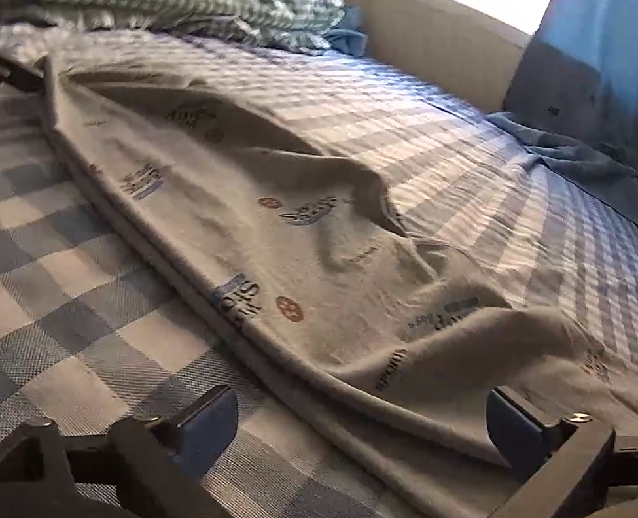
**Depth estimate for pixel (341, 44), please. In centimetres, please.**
135.9 centimetres.

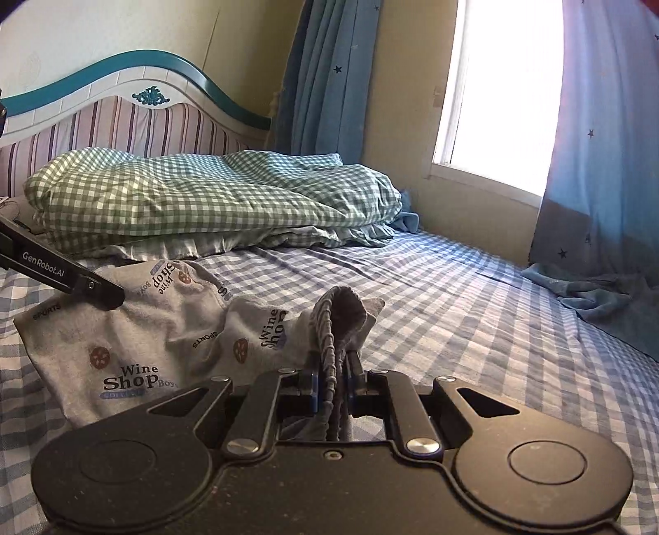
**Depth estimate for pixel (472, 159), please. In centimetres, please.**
113.4 centimetres.

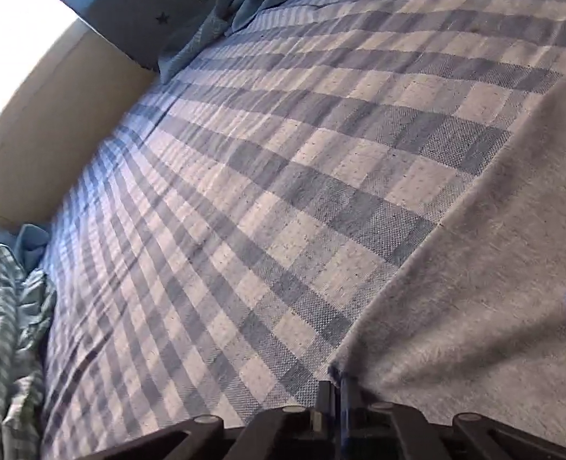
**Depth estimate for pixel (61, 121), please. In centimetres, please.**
89.7 centimetres.

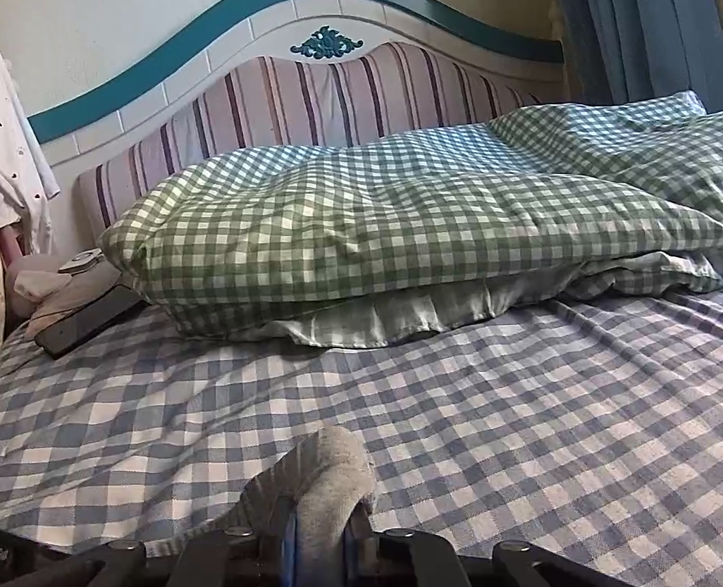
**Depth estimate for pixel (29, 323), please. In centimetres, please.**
71.6 centimetres.

